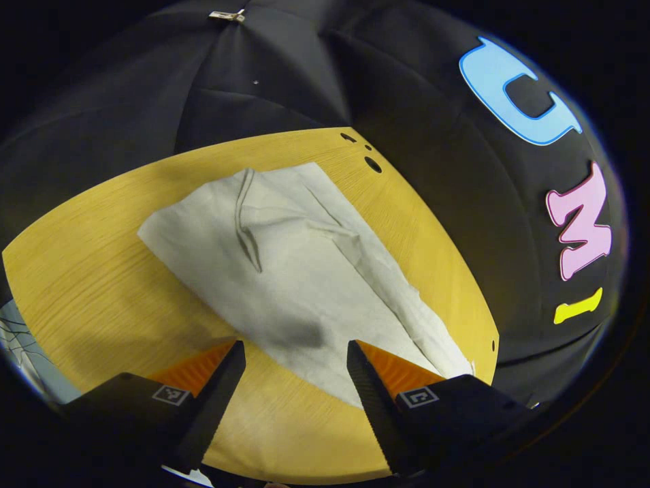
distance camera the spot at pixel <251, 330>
It's roughly 13.7 cm from the lens.

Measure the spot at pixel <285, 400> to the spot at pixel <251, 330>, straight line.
I'd say 6.9 cm.

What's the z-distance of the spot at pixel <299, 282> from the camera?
The camera is 18.0 cm from the spot at pixel <299, 282>.

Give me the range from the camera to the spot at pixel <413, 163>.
The camera is 50.9 cm from the spot at pixel <413, 163>.

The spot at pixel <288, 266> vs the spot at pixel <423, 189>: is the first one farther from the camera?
no

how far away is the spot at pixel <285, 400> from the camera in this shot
It's roughly 11.9 cm from the lens.

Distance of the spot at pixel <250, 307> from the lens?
Around 14.5 cm.

